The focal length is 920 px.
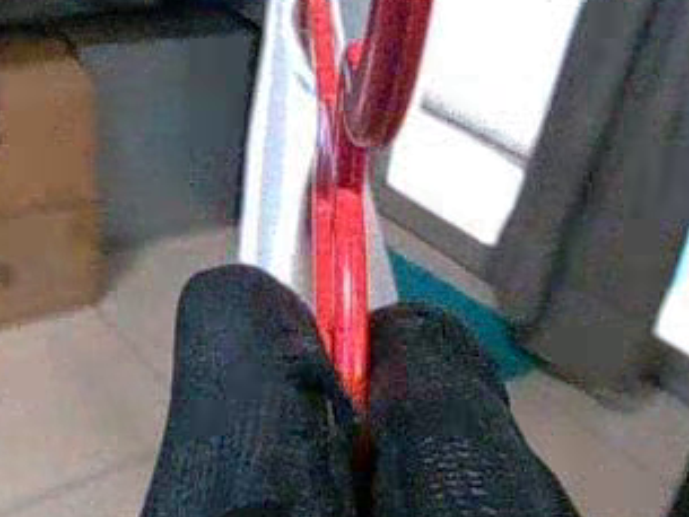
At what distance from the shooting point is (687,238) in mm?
1275

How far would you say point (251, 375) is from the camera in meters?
0.072

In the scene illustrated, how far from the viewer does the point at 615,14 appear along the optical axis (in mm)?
1234

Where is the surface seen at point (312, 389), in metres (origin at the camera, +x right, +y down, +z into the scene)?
(-0.003, 0.010, 0.073)

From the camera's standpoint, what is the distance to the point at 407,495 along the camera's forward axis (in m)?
0.066

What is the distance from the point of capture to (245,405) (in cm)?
6.9

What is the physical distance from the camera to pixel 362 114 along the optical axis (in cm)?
8.9

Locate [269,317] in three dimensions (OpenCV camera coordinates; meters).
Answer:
(-0.007, 0.005, 0.081)

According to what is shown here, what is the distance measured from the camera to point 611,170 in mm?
1301

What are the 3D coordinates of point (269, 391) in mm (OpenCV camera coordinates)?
(-6, 10, 71)

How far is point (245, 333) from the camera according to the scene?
0.078m

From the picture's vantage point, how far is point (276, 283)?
0.091m
